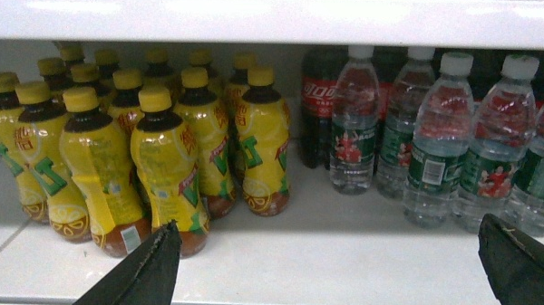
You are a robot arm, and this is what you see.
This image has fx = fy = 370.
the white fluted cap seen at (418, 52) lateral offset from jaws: 0.144 meters to the right.
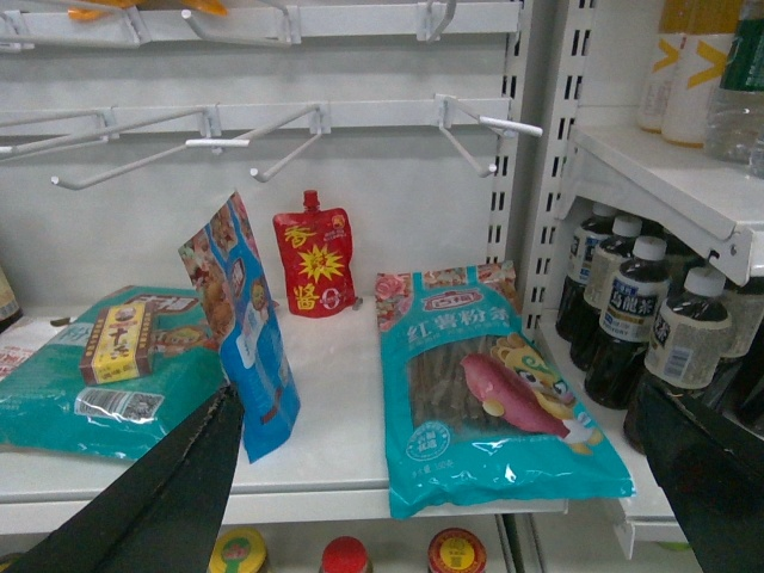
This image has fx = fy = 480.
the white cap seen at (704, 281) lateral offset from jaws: 0.281 meters to the right.
